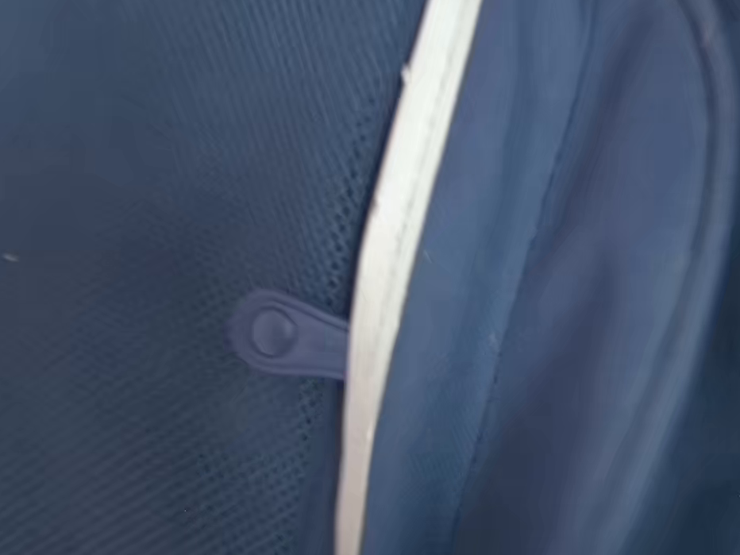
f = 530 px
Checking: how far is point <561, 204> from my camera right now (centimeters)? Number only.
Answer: 7.8
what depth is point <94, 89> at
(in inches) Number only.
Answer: 4.7
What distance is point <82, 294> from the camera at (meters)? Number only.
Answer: 0.114
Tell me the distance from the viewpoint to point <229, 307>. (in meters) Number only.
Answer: 0.098
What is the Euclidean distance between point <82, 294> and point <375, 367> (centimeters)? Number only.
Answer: 6.5
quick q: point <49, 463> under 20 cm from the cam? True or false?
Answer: True
